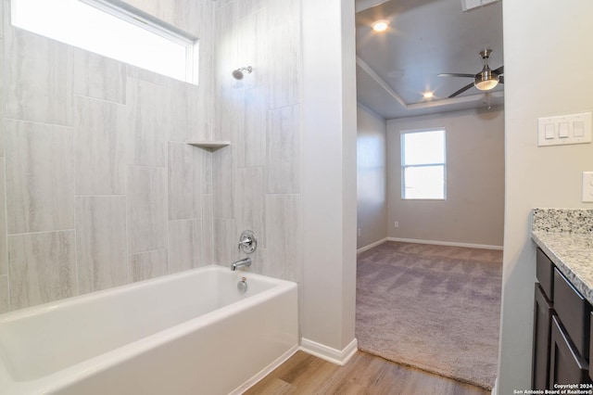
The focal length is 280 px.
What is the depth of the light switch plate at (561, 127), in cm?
116.6
